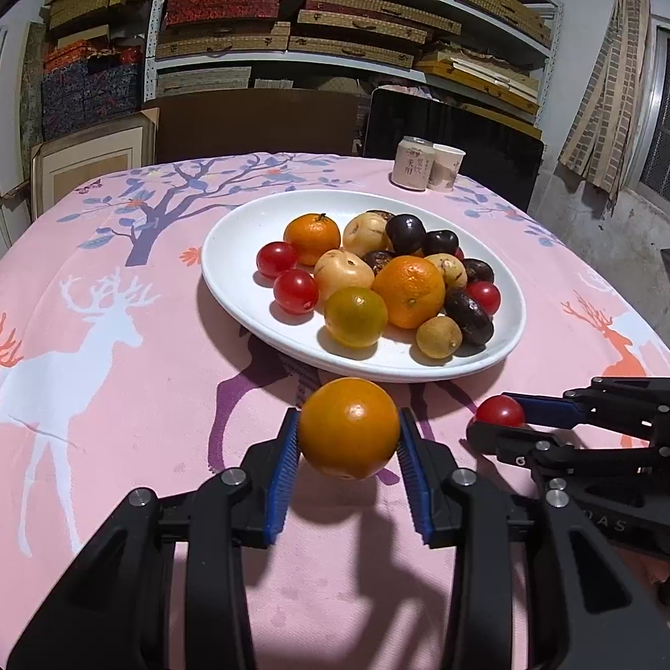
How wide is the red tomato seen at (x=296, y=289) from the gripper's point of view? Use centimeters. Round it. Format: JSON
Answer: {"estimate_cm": 3}
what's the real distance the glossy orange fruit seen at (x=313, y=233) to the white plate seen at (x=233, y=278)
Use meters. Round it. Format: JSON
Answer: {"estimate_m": 0.07}
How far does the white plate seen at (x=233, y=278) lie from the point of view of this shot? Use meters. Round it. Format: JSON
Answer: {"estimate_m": 0.21}
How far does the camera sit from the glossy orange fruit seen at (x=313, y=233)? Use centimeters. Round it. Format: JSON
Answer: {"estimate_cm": 23}
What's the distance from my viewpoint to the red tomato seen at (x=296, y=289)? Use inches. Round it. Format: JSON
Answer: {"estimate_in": 8}
